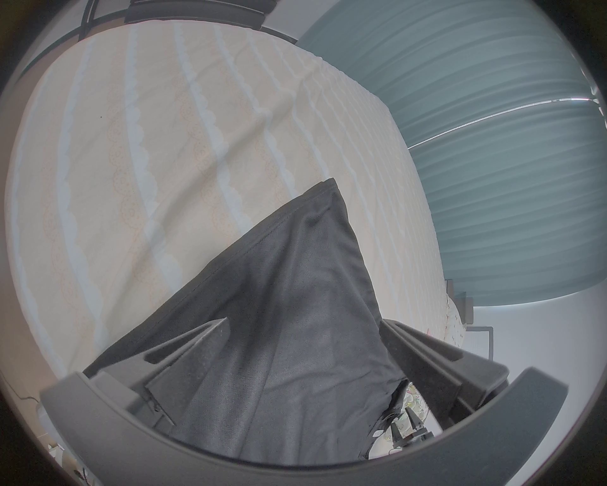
(1) Compare the surface at column 272, row 190 with the surface at column 365, row 355: which one is closer to the camera? Answer in JSON.
Solution: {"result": "surface at column 272, row 190"}
(2) Compare the surface at column 231, row 223 with the surface at column 296, row 129: which one is closer to the camera? Answer in JSON.
Solution: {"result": "surface at column 231, row 223"}
(3) Compare the surface at column 316, row 346 with the surface at column 223, row 261: which one is closer to the camera? Answer in JSON.
Solution: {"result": "surface at column 223, row 261"}
(4) Compute the depth of the surface at column 260, row 372 in camera coordinates. Report lengths in cm. Answer in JSON.
Solution: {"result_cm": 12.8}
(5) how far between the surface at column 223, row 261 and the surface at column 272, row 190
Report lengths in cm. Answer in JSON.
Solution: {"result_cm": 9.2}
(6) Any idea how far the surface at column 365, row 355 is from the surface at column 260, row 372 in cm? Answer in JSON.
Solution: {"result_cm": 19.0}
(7) how far between the surface at column 296, row 129 and the surface at column 316, row 346
Report lengths in cm. Answer in JSON.
Solution: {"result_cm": 29.6}
